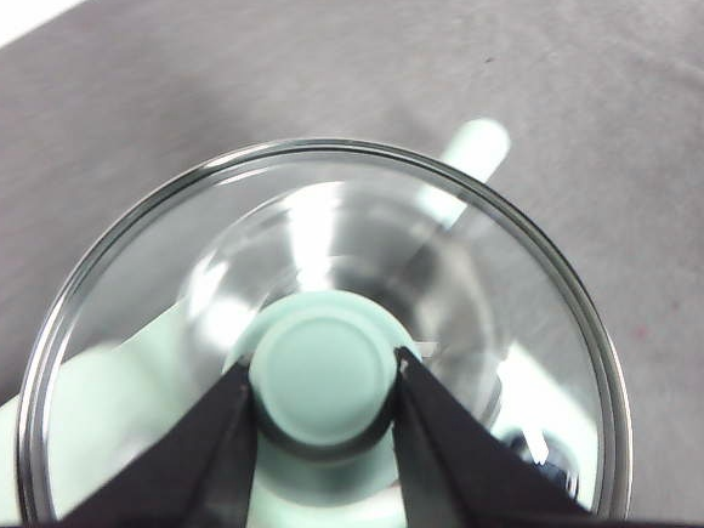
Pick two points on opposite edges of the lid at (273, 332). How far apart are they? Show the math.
Physical span ~ 15.7 cm
Edges: (41, 332), (603, 332)
Span in the image = 603 - 41 = 562 px
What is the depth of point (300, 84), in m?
0.483
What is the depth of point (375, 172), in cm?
18.1
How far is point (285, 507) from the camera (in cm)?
12.1
